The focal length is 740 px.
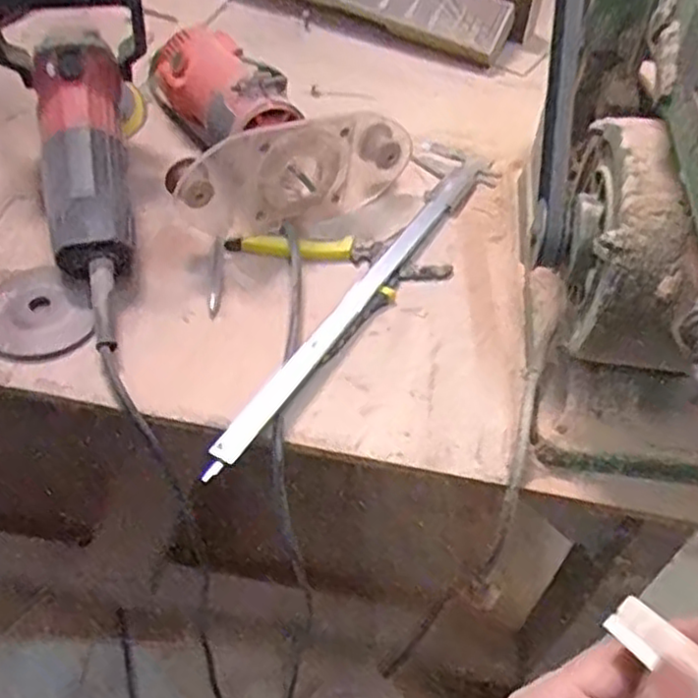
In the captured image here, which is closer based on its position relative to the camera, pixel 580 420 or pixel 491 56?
pixel 580 420

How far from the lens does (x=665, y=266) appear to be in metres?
0.383

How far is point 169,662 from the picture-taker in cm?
105.5

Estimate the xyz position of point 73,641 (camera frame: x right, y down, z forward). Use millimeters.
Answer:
(-399, 424, 1079)

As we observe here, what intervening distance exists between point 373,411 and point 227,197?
0.211m

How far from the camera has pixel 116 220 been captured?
0.544 m

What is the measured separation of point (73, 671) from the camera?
1053 millimetres

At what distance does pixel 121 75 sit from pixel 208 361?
271 millimetres

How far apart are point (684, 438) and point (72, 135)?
46.6 cm

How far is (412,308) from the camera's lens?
563 millimetres

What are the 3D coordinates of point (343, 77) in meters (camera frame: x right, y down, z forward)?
(-0.006, -0.287, 0.785)

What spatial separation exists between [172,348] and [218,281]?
7.1 centimetres

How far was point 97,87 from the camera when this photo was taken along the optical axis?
57.6cm

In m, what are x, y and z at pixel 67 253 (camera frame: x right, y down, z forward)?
(-0.202, -0.069, 0.535)

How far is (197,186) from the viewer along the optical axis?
538 mm

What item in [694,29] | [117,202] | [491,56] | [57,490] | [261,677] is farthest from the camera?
[57,490]

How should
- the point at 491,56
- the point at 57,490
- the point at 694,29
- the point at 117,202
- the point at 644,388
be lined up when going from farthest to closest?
the point at 57,490 → the point at 491,56 → the point at 117,202 → the point at 644,388 → the point at 694,29

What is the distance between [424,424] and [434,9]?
0.486 meters

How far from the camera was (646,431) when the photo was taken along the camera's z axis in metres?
0.467

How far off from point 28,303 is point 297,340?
201 millimetres

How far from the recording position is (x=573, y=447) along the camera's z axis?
0.471 metres

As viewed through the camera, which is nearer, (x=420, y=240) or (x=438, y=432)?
(x=438, y=432)

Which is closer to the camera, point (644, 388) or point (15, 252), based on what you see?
point (644, 388)
